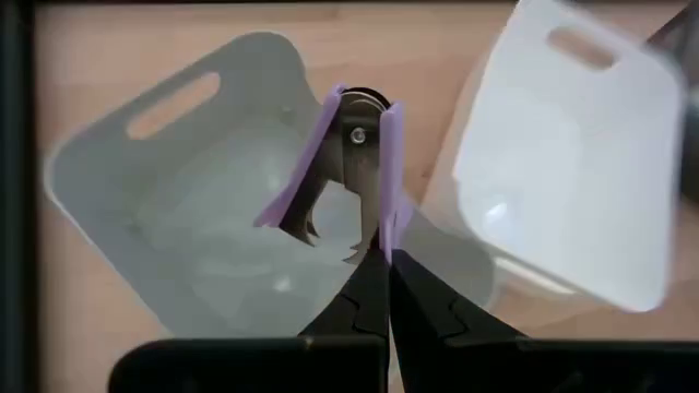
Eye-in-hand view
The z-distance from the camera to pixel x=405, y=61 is 30cm.
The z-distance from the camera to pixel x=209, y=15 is 28cm.
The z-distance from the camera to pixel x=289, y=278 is 24cm.
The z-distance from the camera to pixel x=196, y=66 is 18cm.
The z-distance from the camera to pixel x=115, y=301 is 21cm.
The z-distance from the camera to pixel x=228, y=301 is 22cm.
